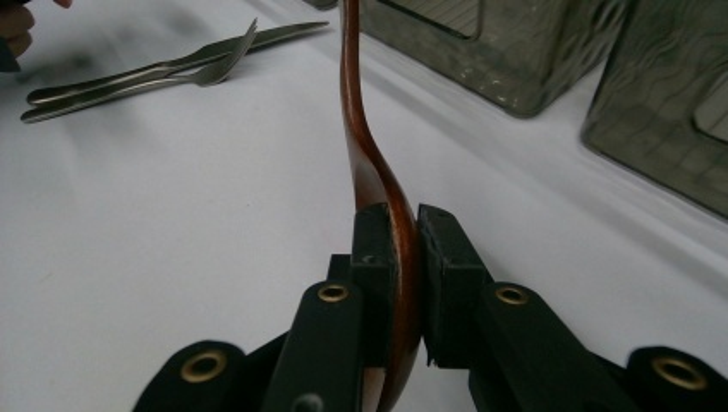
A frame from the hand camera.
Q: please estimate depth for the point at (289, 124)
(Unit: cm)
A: about 21.8 centimeters
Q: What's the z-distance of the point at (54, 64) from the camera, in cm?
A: about 31.4 centimeters
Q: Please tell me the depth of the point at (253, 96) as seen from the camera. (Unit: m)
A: about 0.239 meters
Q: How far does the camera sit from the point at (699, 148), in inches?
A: about 5.2 inches
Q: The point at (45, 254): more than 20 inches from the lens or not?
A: no
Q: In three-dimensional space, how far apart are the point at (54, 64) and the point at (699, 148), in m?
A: about 0.435 meters
